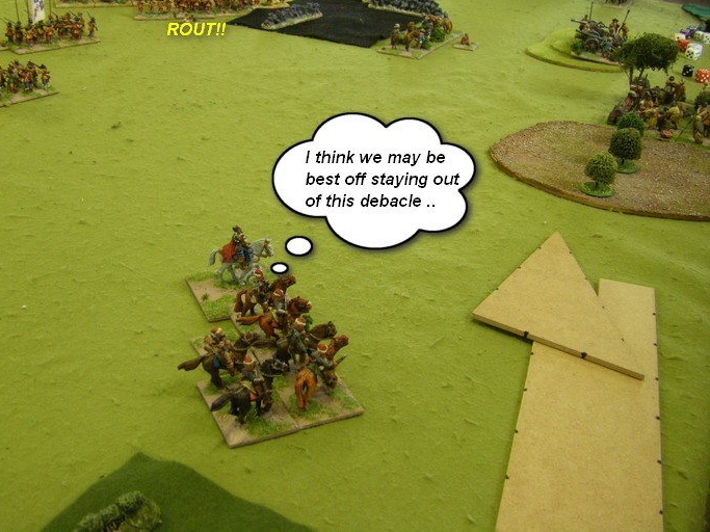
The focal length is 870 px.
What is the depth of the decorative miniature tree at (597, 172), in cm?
51.3
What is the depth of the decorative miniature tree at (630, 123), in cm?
57.3
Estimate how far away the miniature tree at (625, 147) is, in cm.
54.4
